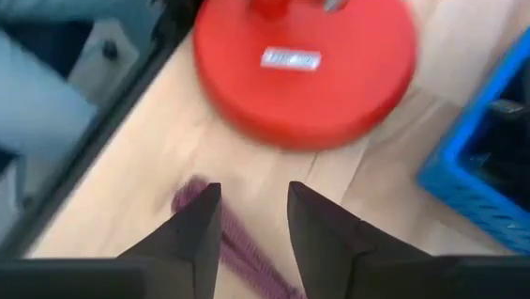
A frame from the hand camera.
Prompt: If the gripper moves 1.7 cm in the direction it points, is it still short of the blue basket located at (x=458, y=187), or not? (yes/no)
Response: yes

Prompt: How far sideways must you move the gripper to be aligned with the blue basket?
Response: right 10 cm

